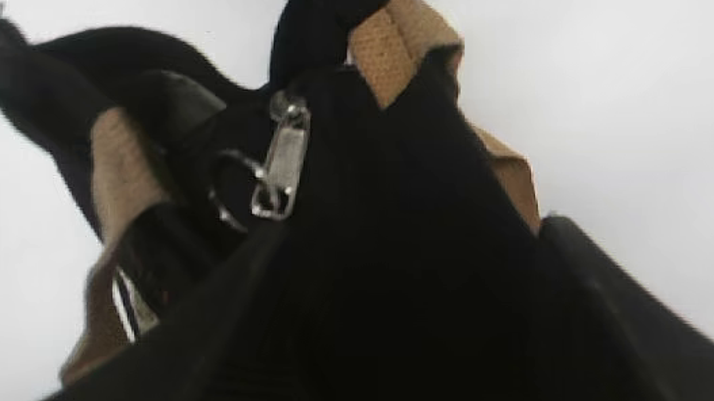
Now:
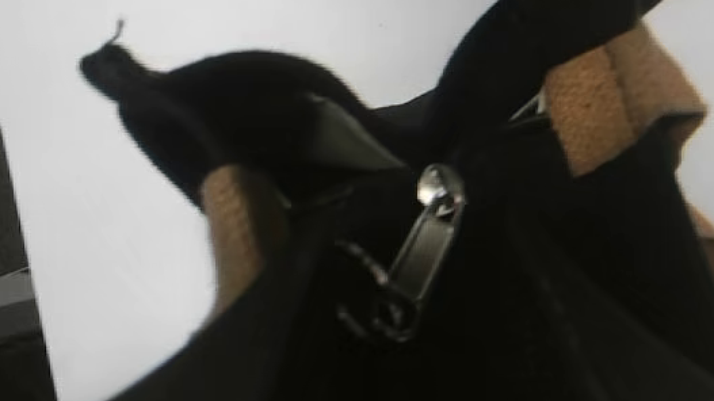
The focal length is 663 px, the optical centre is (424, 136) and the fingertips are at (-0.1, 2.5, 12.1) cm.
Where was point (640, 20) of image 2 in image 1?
out of view
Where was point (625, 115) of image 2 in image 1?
[407, 54]
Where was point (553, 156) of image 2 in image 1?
[366, 97]
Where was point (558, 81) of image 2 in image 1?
[358, 39]
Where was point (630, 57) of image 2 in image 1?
[403, 12]
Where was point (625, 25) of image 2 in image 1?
out of view
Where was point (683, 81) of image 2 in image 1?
[445, 25]
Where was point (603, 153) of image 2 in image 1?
[398, 86]
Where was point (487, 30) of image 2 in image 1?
[296, 8]
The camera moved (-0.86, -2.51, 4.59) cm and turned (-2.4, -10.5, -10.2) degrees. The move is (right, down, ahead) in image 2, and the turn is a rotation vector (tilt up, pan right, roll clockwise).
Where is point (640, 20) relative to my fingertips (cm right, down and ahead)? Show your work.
In image 1: out of view, so can't triangulate
Depth ≈ 15.3 cm
Right of the camera = (x − centre x) × depth ÷ focal length = (640 − 424) × 15.3 ÷ 663 = 5.0 cm
Down from the camera = (y − centre y) × depth ÷ focal length = (20 − 136) × 15.3 ÷ 663 = -2.7 cm
Offset = (right, down, depth) − fingertips = (5.0, -2.7, 15.3) − (-0.1, 2.5, 12.1) = (5.1, -5.2, 3.2) cm
Would the fingertips close on that exact spot? no
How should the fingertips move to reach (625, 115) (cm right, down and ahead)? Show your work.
In image 1: (407, 54)
Lens distortion: small
Corrected for the turn = (407, 54) rotated by (2.4, 10.5, 10.2) degrees = (547, 34)
Parallax in y = 34 − 115 = -81 px
Pixels from centre = 34 − 136 = -102 px
Depth = (focal length × move down − pixels from centre × move ahead) ÷ parallax = (663 × (-2.51) − (-102) × 4.59) ÷ (-81) = (-1664.13 − (-468.18)) ÷ (-81) = -1195.95 ÷ (-81) = 14.8 cm
Right of the camera = (x − centre x) × depth ÷ focal length = (625 − 424) × 14.8 ÷ 663 = 4.5 cm
Down from the camera = (y − centre y) × depth ÷ focal length = (115 − 136) × 14.8 ÷ 663 = -0.5 cm
Offset = (right, down, depth) − fingertips = (4.5, -0.5, 14.8) − (-0.1, 2.5, 12.1) = (4.6, -3.0, 2.7) cm
Would the fingertips close on that exact spot? no
